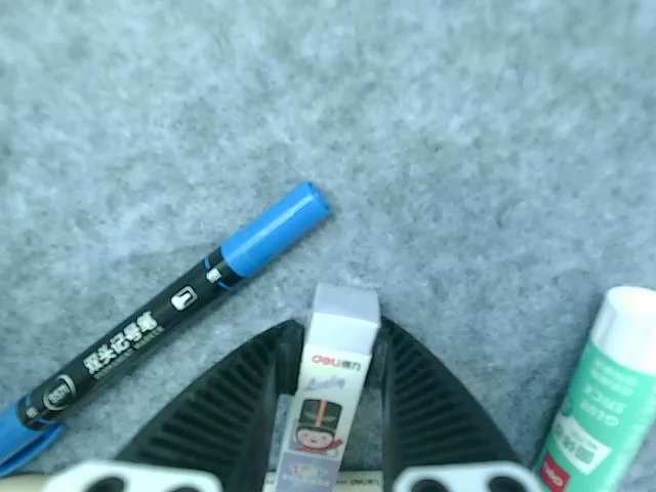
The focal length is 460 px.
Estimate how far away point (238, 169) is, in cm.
10.4
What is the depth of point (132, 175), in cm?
10.5
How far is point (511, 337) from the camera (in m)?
0.120
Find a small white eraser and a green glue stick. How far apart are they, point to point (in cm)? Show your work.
Small white eraser: pixel (333, 395), depth: about 10.6 cm
Green glue stick: pixel (604, 399), depth: about 10.8 cm
Difference across the image: about 6.3 cm
Depth difference = 10.8 - 10.6 = 0.2 cm
Distance = sqrt(difference across the image^2 + depth difference^2) = sqrt(6.3^2 + 0.2^2) = 6.3 cm
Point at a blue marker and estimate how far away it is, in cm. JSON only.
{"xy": [205, 282], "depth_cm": 10.5}
